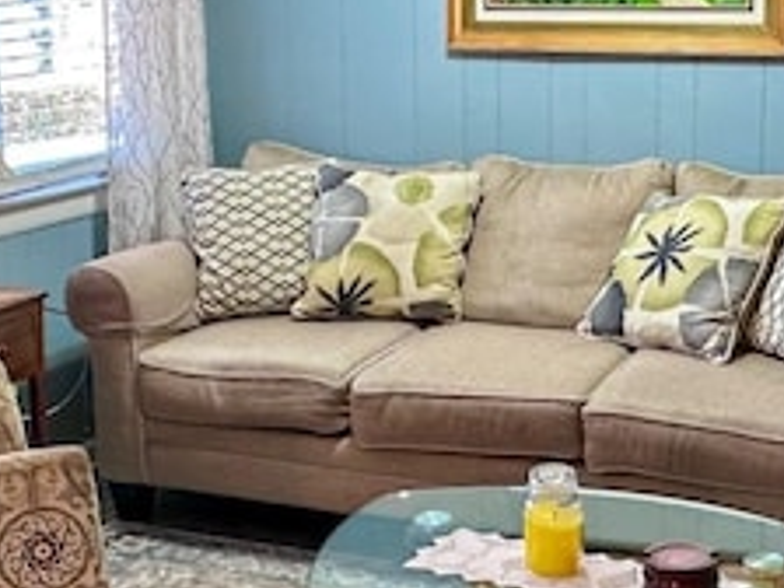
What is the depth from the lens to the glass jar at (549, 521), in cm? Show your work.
Edge pixels: (554, 462), (553, 580)
Real span across the line of sight ≈ 19.6 cm
Span in pixels = √((554 − 553)² + (580 − 462)²) = 118 px
Focal length ≈ 1590 px
Depth = focal length × real span ÷ span in pixels = 1590 × 19.6 ÷ 118 = 264.1 cm
